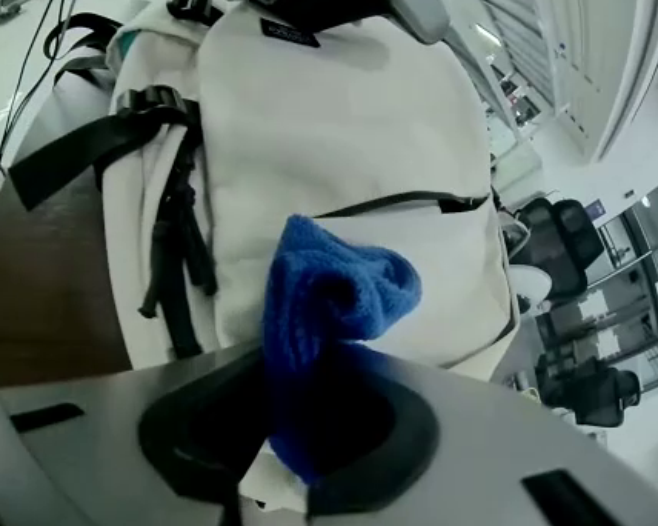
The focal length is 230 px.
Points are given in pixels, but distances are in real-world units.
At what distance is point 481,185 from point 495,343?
0.449ft

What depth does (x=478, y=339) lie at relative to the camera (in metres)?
0.17

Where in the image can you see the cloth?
[328, 285]

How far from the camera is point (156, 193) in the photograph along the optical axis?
95 millimetres

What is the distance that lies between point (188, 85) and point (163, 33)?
5.2 cm

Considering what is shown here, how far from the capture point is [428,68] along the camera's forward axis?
15.6 centimetres

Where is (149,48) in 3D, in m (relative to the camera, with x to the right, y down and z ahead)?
(-0.114, -0.137, 0.083)

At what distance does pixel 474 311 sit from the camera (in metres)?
0.18

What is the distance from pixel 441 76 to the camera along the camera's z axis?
0.16m

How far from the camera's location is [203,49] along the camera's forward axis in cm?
9.2

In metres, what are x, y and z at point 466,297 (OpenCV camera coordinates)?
(0.112, 0.030, 0.180)

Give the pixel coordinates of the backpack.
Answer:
[319,125]

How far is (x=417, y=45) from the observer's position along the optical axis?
0.15 m

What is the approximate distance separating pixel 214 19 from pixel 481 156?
0.26 metres

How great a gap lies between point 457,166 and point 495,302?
12.8cm

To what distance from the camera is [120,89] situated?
79mm
